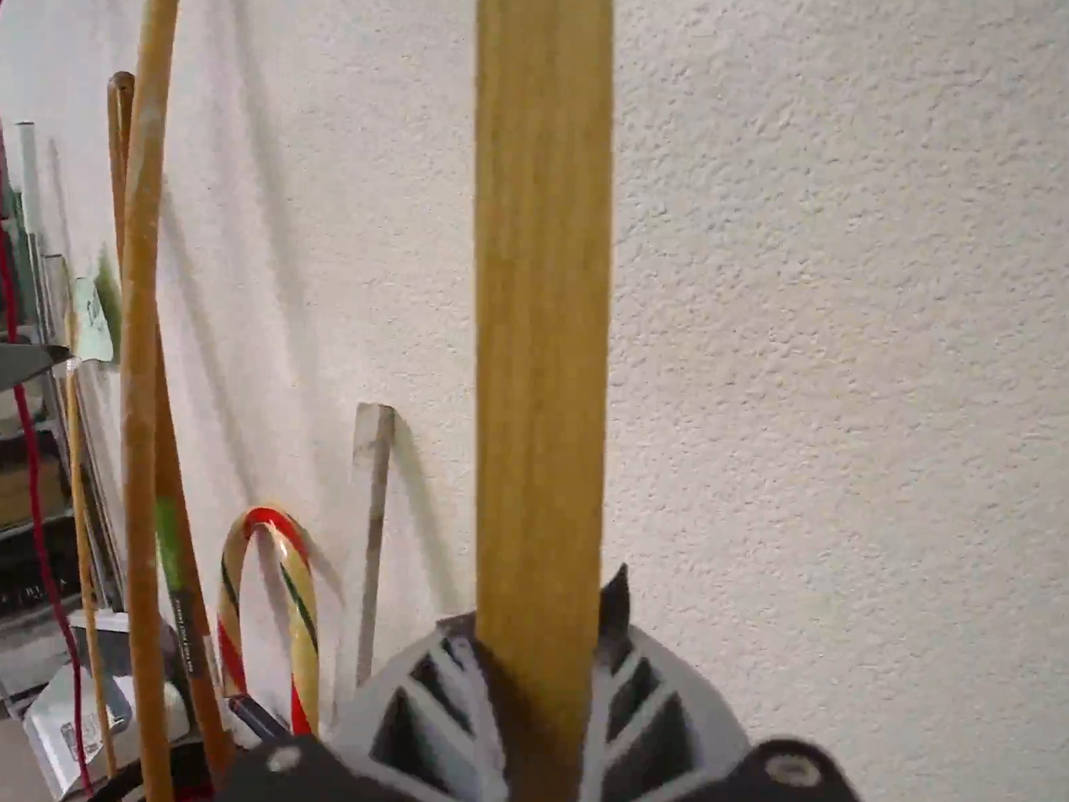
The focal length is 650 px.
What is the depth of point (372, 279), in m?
0.422
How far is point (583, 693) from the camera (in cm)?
11.0
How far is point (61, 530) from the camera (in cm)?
113.2
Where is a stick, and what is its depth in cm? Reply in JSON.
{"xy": [541, 123], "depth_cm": 9.8}
